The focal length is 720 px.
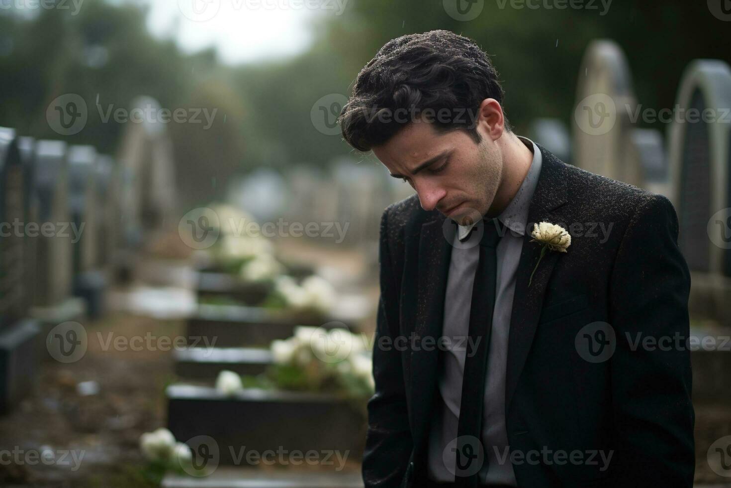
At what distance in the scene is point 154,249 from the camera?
693 inches

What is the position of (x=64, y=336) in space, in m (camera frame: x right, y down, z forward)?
(-3.51, 1.08, 8.41)

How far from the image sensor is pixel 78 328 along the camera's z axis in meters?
8.80

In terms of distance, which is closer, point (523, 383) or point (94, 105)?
point (523, 383)

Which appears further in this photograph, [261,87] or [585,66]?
[261,87]

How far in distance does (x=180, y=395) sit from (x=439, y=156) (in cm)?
332

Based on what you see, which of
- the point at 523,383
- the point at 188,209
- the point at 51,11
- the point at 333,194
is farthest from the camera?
the point at 188,209

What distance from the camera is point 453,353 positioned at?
218 cm

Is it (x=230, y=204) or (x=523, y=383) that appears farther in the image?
(x=230, y=204)

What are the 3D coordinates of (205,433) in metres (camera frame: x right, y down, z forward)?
(-1.05, 1.24, 4.72)

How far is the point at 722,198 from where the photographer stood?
6.24 metres

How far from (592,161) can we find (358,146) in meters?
8.67

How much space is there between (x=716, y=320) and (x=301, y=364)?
3.73 m

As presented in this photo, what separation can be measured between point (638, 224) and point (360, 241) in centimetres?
2335

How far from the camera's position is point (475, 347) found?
2.08m

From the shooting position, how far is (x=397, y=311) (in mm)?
2461

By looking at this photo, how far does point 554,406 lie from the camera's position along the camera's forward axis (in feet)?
6.56

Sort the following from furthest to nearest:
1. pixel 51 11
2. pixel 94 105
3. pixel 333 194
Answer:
pixel 333 194 → pixel 94 105 → pixel 51 11

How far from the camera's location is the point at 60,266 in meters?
8.87

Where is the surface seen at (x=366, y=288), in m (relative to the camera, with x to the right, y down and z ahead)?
(0.03, 0.94, 15.41)

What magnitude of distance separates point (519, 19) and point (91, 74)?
13.9 m

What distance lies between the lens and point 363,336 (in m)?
7.41

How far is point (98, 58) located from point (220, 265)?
50.8 ft
